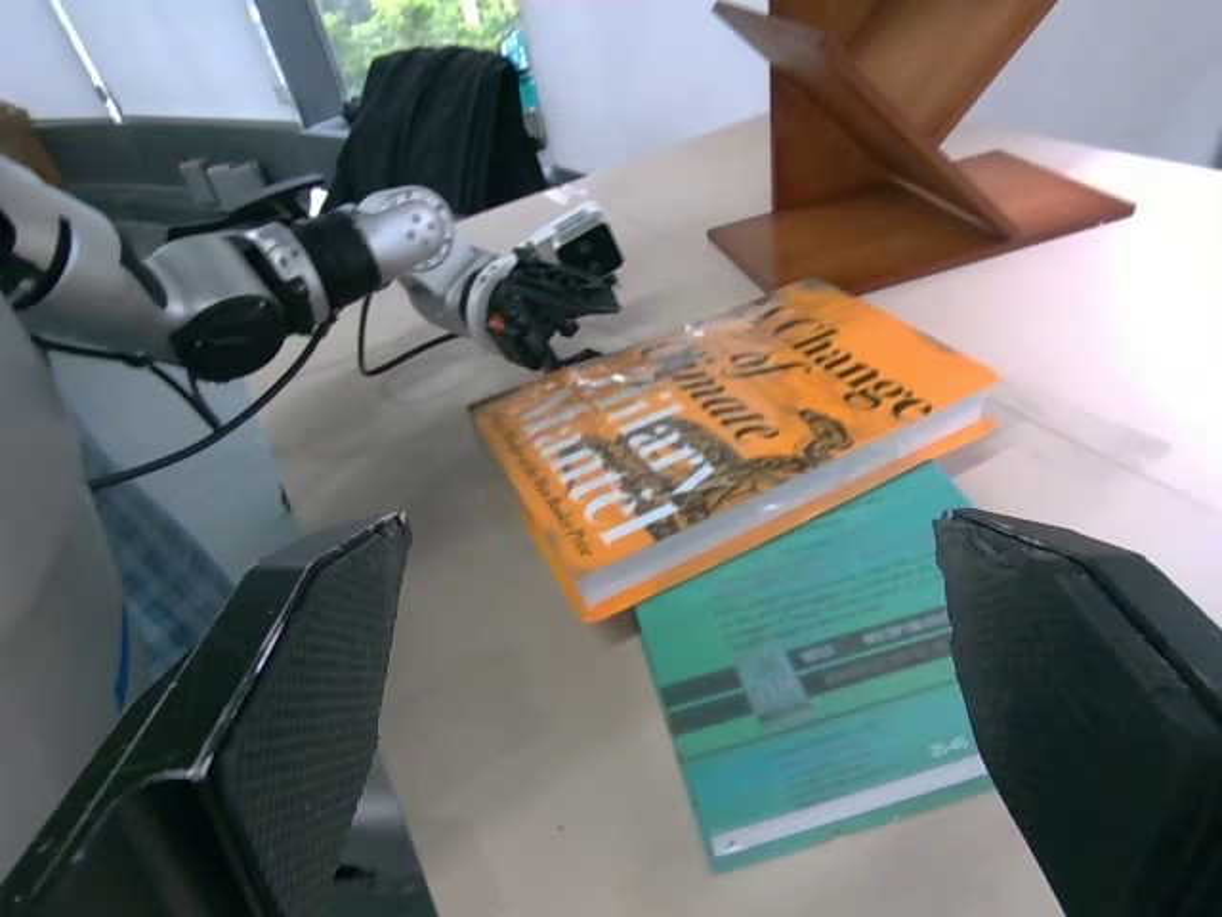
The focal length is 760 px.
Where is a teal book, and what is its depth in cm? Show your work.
Position in the image: (799, 660)
Edges: (792, 531), (881, 824)
Size in pixels = sqrt((881 - 792)**2 + (824 - 531)**2) = 306 px
Physical size ~ 12.4 cm
Depth = focal length * physical size / size in pixels = 760 * 12.4 / 306 = 30.8 cm
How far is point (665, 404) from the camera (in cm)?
38.4
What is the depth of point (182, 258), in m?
0.411
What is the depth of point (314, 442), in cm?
50.3
